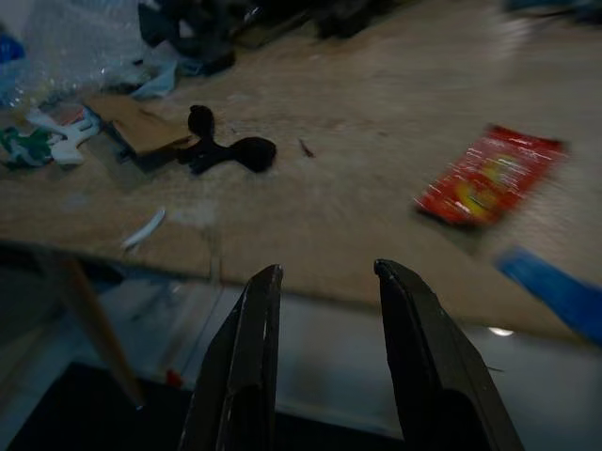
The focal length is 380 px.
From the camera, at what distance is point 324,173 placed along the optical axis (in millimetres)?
238

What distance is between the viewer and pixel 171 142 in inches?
10.40

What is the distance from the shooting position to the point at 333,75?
0.312 m

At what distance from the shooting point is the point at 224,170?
0.261m

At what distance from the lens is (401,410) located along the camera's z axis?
84 millimetres

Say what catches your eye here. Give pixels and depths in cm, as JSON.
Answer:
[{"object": "red wrapper", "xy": [490, 184], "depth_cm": 19.8}]

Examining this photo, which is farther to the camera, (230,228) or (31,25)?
(31,25)

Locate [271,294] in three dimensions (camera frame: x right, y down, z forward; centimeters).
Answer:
(-0.7, 1.7, 8.8)

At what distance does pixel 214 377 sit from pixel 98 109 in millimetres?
324

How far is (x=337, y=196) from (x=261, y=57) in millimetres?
208

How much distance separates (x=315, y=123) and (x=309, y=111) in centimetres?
1.7

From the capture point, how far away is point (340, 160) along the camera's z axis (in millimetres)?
242

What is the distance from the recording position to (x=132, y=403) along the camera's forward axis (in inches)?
35.99

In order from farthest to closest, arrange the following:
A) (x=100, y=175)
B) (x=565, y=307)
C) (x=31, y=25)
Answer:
(x=31, y=25), (x=100, y=175), (x=565, y=307)

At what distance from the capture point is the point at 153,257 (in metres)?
0.220

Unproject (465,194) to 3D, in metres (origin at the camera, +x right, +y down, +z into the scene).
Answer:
(0.085, -0.013, 0.197)

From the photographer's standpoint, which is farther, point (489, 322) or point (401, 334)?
point (489, 322)

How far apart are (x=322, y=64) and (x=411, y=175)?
6.34 inches
